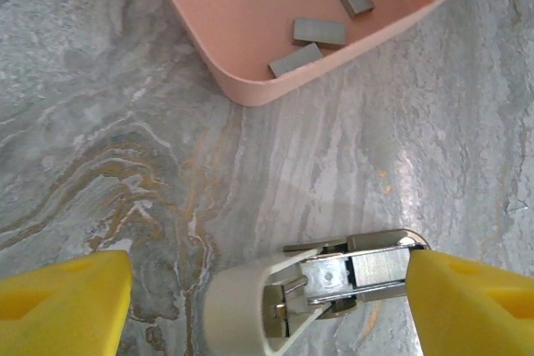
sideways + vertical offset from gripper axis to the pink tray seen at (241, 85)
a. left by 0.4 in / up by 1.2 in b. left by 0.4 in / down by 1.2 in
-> a
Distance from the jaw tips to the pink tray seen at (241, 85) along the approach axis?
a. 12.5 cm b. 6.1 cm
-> b
